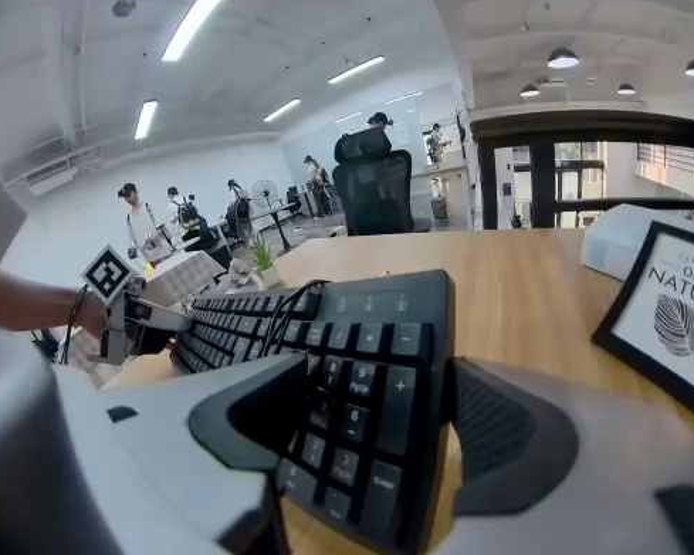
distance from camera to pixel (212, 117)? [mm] Close to 3965 mm.
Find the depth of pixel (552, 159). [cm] It's 32.2 cm away.
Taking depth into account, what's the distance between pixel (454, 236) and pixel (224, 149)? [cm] 633.4 cm or so.
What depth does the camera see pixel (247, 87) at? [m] 3.596 m, roughly.
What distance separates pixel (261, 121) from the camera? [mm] Maybe 4927 mm.
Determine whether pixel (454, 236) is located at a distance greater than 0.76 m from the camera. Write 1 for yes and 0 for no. 0
